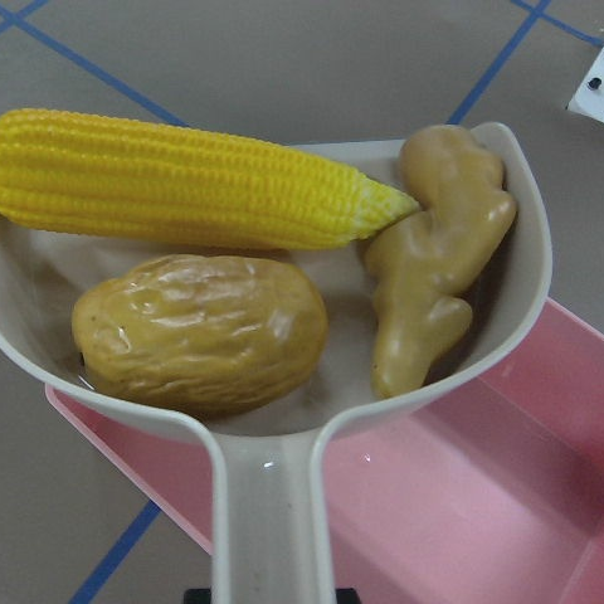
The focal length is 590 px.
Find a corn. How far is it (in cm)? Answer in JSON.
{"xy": [57, 170], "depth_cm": 20.5}
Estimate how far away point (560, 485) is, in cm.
40.5
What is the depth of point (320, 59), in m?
0.571
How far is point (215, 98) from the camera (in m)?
0.534
